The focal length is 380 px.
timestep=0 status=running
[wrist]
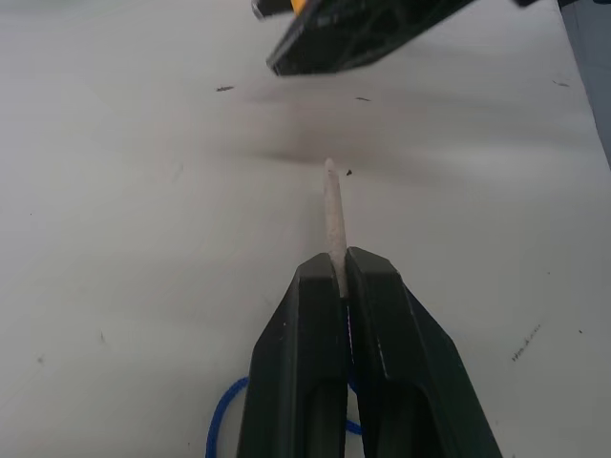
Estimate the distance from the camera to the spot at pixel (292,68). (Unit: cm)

12.0

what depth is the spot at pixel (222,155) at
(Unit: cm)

14.5

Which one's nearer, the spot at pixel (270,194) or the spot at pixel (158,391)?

spot at pixel (158,391)

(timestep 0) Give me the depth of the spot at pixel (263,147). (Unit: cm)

14.7

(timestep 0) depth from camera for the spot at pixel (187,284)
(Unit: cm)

11.6

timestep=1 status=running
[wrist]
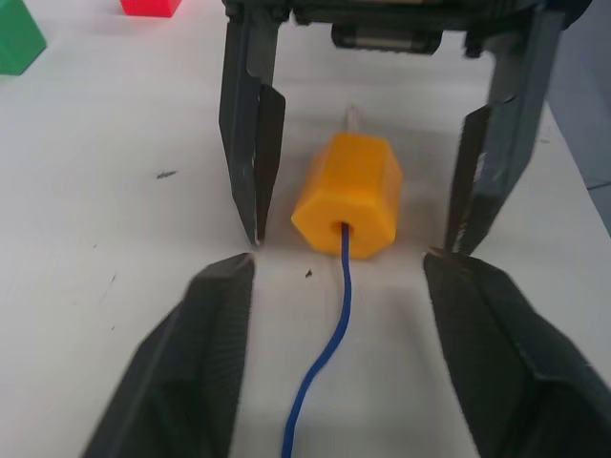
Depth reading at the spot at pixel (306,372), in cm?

10.0

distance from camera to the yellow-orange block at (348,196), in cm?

10.2

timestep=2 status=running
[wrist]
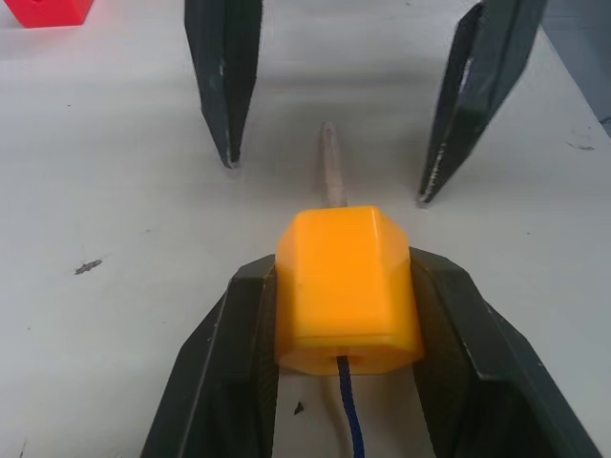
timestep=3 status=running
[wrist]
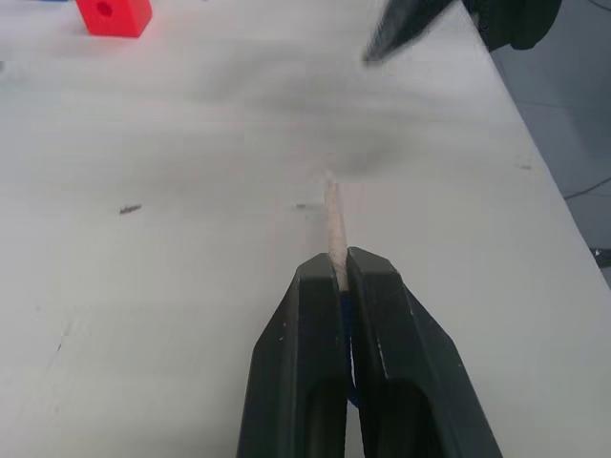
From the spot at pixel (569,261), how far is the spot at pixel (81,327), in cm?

15.4

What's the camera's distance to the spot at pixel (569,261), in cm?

12.5

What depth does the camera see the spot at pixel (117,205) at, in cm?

13.2

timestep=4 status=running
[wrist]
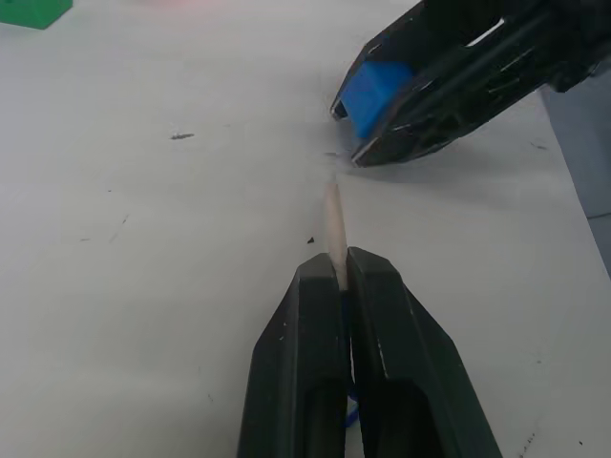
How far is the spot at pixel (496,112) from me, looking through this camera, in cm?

12.1

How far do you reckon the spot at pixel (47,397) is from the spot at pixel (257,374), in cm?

6.3

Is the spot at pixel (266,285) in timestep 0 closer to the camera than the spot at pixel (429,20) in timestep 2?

Yes.

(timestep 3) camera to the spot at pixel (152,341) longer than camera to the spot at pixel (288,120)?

No.

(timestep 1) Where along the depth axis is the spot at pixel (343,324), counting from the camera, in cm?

10.8

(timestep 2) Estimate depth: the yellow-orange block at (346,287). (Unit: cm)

7.4

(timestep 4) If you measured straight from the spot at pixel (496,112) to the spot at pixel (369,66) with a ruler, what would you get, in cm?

4.8

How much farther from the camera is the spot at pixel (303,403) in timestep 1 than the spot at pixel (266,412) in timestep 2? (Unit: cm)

2.5

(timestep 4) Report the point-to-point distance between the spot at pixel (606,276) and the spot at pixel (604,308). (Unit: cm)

1.4

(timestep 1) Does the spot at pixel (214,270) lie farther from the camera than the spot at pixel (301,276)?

No.

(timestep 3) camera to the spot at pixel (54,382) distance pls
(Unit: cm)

9.5

